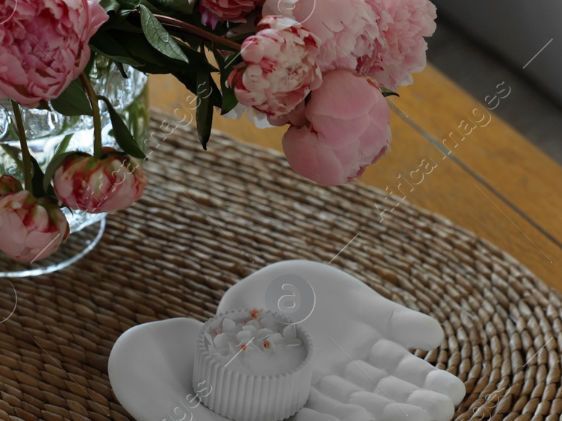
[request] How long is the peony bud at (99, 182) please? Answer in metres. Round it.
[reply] It's 0.05 m long.
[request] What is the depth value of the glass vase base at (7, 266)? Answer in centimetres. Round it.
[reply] I'd estimate 107 cm.
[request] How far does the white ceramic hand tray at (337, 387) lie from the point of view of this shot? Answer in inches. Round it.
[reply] Close to 37 in.
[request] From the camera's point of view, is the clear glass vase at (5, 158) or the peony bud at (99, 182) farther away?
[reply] The clear glass vase, by depth.
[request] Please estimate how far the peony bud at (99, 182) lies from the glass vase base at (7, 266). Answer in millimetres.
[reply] 240 mm or so.
